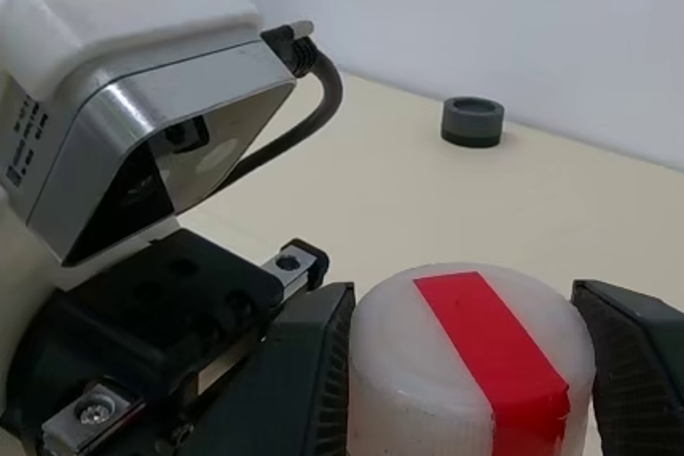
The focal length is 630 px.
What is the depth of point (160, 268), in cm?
14.6
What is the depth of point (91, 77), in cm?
8.8
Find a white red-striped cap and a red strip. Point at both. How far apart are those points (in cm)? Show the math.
White red-striped cap: at (474, 365), depth ≈ 8.4 cm
Red strip: at (512, 370), depth ≈ 8.3 cm
Offset across the image ≈ 0.5 cm
Depth offset = 8.4 − 8.3 = 0.1 cm
Straight-line distance = √(offset across the image² + depth offset²) = √(0.5² + 0.1²) = 0.5 cm
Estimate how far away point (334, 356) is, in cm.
8.1
